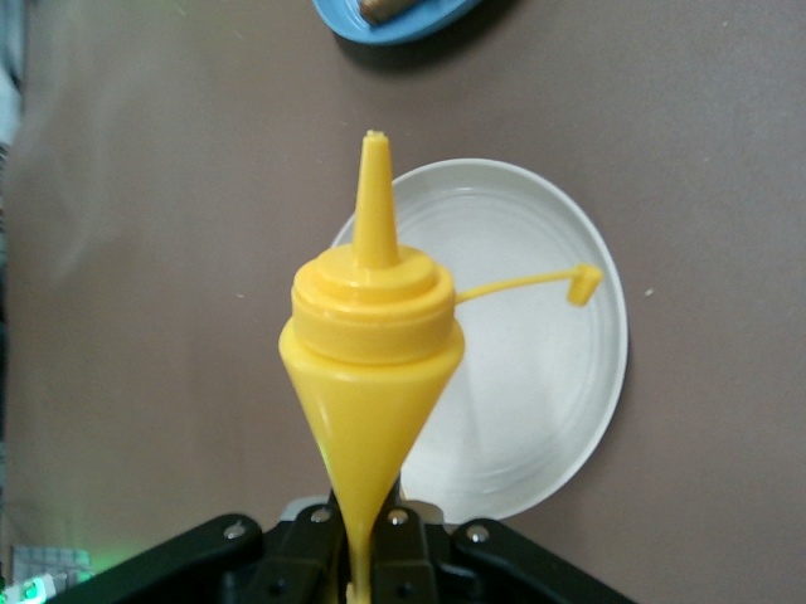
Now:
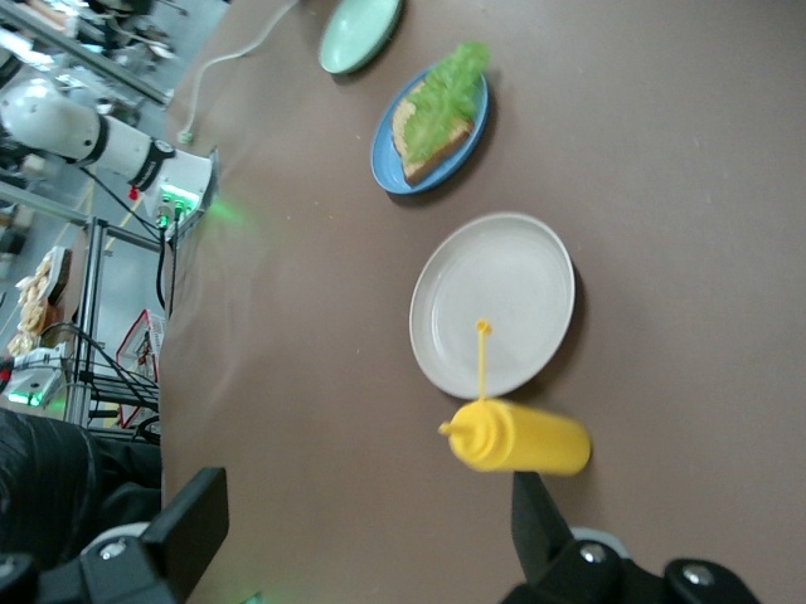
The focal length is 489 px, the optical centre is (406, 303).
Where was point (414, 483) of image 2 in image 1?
hidden
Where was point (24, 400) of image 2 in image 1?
out of view
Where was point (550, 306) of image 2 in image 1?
[550, 378]
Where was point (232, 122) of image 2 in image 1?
out of view
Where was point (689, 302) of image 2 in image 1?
out of view
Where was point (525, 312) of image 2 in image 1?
[502, 363]
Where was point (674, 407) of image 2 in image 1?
out of view
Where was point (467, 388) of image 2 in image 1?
hidden
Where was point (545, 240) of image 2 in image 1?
[583, 245]
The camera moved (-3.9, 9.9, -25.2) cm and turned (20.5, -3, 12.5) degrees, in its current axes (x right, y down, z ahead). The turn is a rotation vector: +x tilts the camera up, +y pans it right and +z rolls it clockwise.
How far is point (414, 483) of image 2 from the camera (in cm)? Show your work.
Same point in image 1: hidden, so can't triangulate
Depth ≈ 51.8 cm
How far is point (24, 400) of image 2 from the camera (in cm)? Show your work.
Same point in image 1: out of view, so can't triangulate
Depth ≈ 153.3 cm
